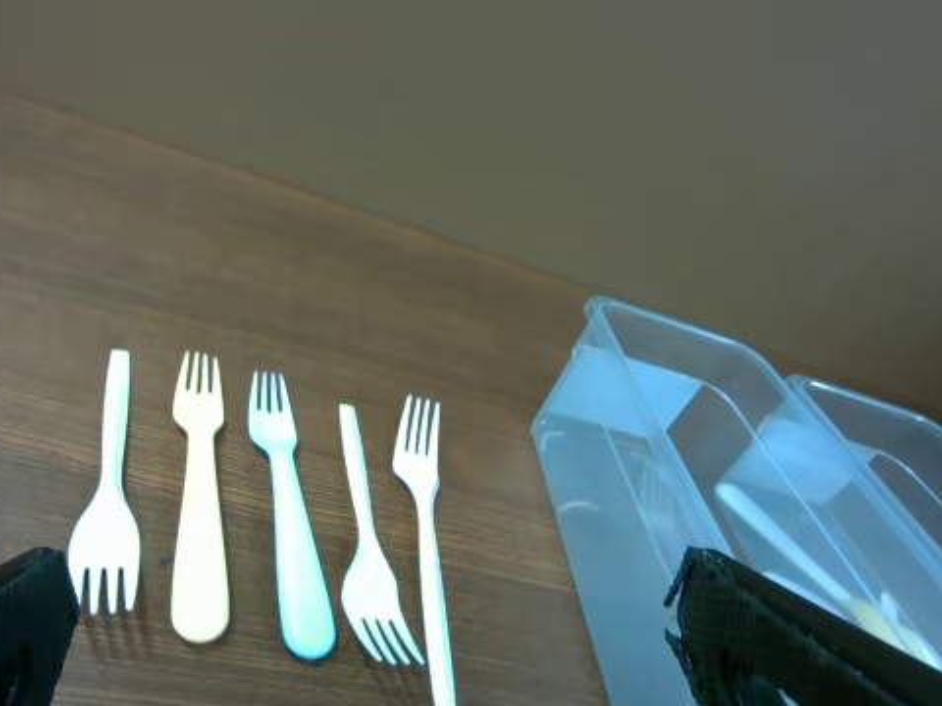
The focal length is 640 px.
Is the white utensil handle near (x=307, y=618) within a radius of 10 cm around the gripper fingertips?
no
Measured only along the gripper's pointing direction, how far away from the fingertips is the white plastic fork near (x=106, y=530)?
approximately 13.2 cm
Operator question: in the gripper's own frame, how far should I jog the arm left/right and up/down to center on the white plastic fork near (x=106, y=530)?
11.2 cm to the left and 10.8 cm down
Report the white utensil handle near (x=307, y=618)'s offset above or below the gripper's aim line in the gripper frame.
14.0 cm down
